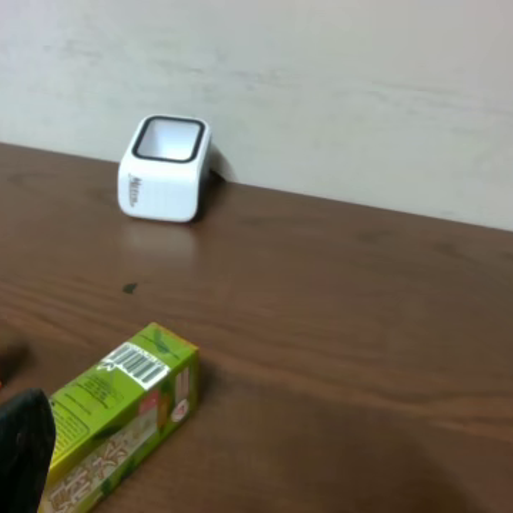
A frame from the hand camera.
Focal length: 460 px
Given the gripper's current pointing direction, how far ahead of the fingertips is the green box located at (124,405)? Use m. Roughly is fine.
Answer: 0.10 m ahead.
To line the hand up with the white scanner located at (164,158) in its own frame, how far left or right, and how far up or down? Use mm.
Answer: Go 121 mm left and 39 mm down.
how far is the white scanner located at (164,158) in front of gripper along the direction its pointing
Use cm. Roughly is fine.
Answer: 41 cm or so.
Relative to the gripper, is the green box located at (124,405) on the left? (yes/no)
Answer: Yes
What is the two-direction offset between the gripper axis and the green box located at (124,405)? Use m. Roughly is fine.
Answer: It's 0.07 m left and 0.09 m down.
